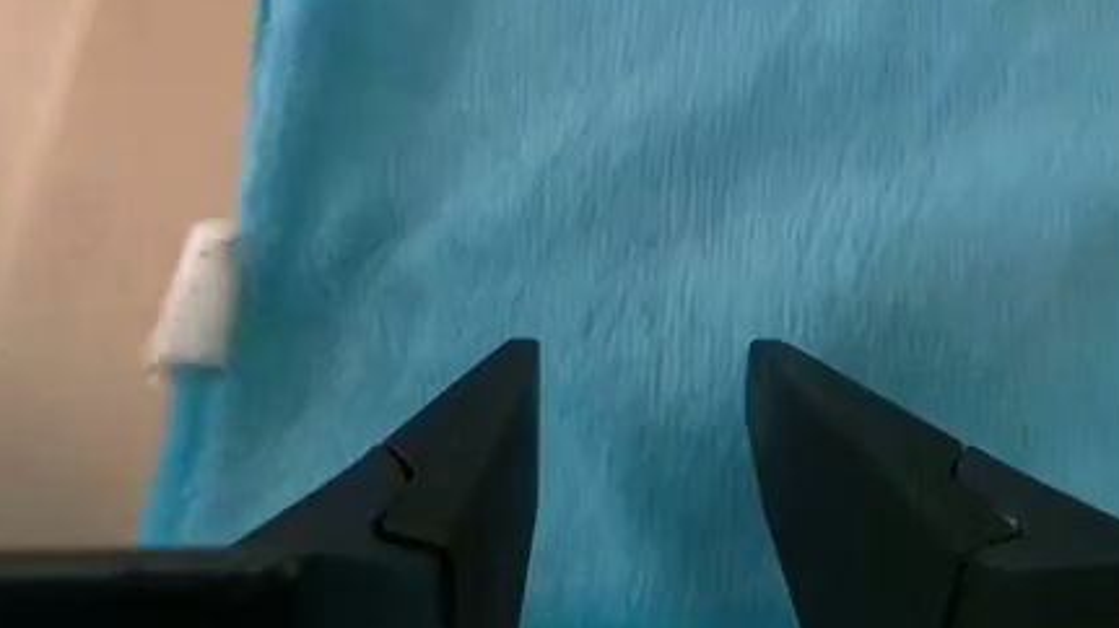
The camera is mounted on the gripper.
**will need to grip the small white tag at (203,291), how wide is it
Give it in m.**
0.012 m

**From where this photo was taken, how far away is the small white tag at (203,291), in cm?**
13.9 cm

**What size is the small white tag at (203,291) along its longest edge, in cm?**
2.5 cm

